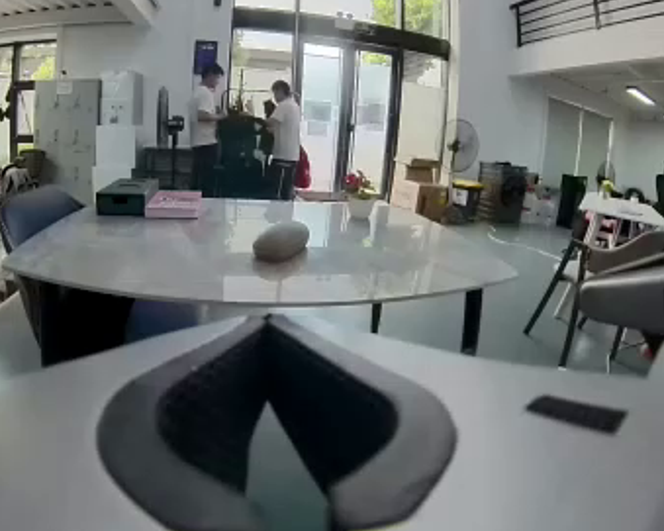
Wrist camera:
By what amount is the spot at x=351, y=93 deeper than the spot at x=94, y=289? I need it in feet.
approx. 11.4 ft
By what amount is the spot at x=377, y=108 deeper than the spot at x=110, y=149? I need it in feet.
approx. 5.4 ft
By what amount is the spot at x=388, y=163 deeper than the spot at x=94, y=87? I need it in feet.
approx. 7.5 ft
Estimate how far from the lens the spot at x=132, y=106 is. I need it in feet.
approx. 8.1 ft
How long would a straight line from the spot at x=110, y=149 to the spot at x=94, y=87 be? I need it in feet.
approx. 2.6 ft
